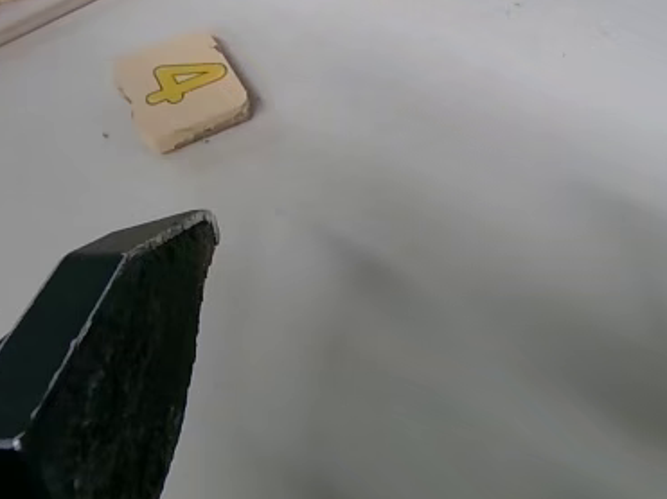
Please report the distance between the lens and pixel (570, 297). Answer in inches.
5.3 inches
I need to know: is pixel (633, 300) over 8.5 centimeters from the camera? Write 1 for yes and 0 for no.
1
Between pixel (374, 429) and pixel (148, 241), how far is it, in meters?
0.061 meters
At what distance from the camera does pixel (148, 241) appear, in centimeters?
8.3 centimeters
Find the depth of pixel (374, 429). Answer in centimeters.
12.5 centimeters
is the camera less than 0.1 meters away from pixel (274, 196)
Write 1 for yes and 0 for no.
0
